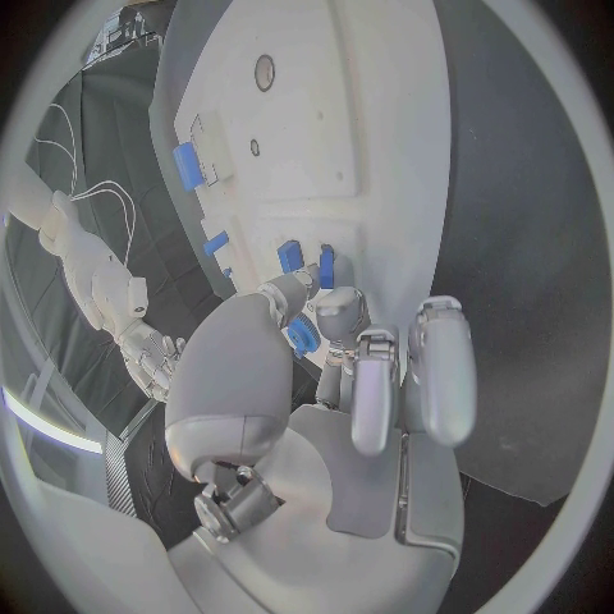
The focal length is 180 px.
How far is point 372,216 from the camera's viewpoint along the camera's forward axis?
9.7 cm

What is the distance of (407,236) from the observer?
8.9 cm

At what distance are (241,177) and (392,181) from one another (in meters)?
0.153

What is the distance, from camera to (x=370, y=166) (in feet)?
0.266

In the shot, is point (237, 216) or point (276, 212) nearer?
point (276, 212)

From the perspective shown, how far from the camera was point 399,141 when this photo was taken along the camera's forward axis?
0.064 meters

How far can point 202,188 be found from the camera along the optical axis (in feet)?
0.780

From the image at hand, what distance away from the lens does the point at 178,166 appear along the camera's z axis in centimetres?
18.2

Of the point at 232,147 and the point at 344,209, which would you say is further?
the point at 232,147

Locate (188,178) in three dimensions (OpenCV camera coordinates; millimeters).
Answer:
(-182, -158, 194)

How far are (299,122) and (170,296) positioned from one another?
4.068 ft

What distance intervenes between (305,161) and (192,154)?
0.220 metres

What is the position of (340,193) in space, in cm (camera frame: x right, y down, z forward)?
(1.9, -5.7, 9.6)

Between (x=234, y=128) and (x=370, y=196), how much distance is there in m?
0.139

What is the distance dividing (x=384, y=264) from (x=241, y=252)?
195 millimetres

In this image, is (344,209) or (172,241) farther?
(172,241)

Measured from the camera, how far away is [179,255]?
894 millimetres

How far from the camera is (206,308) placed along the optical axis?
1.241 m

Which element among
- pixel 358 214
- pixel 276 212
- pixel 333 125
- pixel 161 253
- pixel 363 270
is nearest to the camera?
pixel 333 125

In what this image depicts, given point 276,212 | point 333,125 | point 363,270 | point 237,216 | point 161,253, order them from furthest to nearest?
point 161,253 > point 237,216 > point 276,212 > point 363,270 > point 333,125

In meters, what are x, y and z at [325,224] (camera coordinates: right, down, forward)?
(0.011, -0.049, 0.117)

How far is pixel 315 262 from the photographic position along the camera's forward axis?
0.144 metres

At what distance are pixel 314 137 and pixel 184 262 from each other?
3.943 ft
